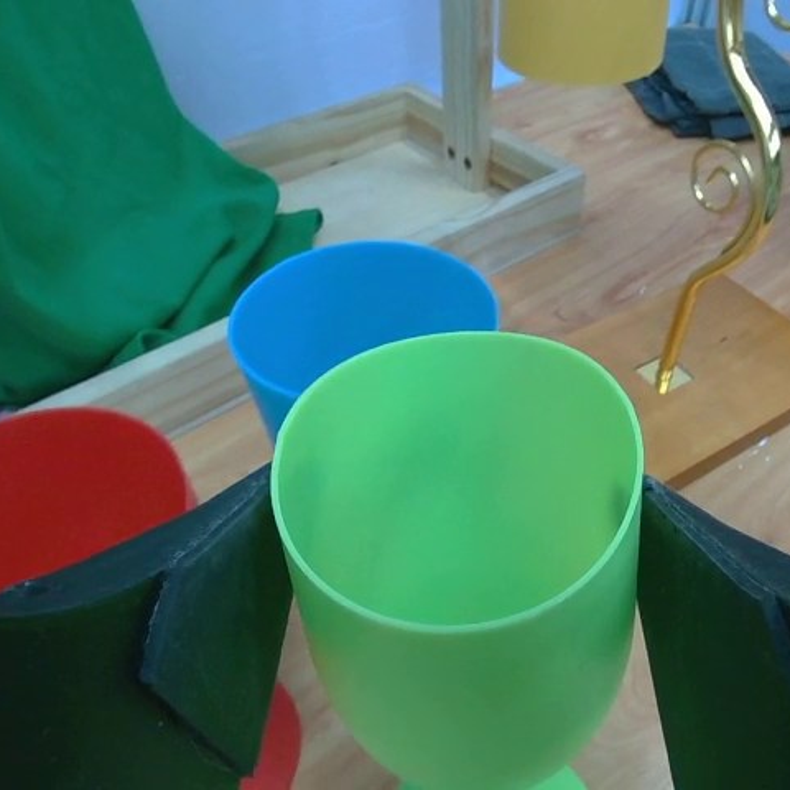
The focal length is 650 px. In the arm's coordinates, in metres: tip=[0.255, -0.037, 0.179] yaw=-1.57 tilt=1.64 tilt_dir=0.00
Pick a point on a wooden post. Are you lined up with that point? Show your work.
Wooden post: pixel (468, 53)
Spot straight below the gripper: (473, 579)
Gap right in the picture ≈ -0.012 m
Gap up in the picture ≈ 0.441 m
Picture right, in the arm's axes = (cos(yaw), sin(yaw)) = (cos(-1.57), sin(-1.57)) = (0.001, -1.000)
Picture up, in the arm's axes = (-sin(yaw), cos(yaw)) = (1.000, 0.001)
Move = gap right × picture right + gap up × picture up = -0.012 × (0.001, -1.000) + 0.441 × (1.000, 0.001) = (0.441, 0.012) m
Target = tip + move = (0.255, -0.037) + (0.441, 0.012) = (0.696, -0.025) m
Length of the move = √(0.441² + 0.012²) = 0.441 m
Lined up (within 0.02 m)? 0.441 ≥ 0.02, so no
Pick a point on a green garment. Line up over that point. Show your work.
Green garment: pixel (99, 231)
Spot straight below the gripper: (473, 579)
Gap right in the picture ≈ -0.227 m
Gap up in the picture ≈ 0.239 m
Picture right, in the arm's axes = (cos(yaw), sin(yaw)) = (cos(-1.57), sin(-1.57)) = (0.001, -1.000)
Picture up, in the arm's axes = (-sin(yaw), cos(yaw)) = (1.000, 0.001)
Move = gap right × picture right + gap up × picture up = -0.227 × (0.001, -1.000) + 0.239 × (1.000, 0.001) = (0.239, 0.227) m
Target = tip + move = (0.255, -0.037) + (0.239, 0.227) = (0.494, 0.190) m
Length of the move = √(0.239² + 0.227²) = 0.330 m
Lined up before moving (within 0.02 m)? 0.330 ≥ 0.02, so no
